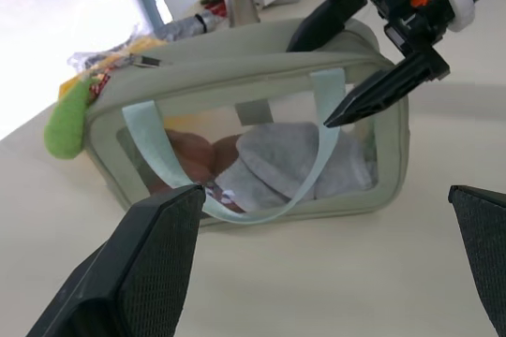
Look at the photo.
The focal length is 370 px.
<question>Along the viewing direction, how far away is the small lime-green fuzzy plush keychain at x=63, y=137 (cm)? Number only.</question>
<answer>27</answer>
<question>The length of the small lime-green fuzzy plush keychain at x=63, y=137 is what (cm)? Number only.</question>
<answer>6</answer>
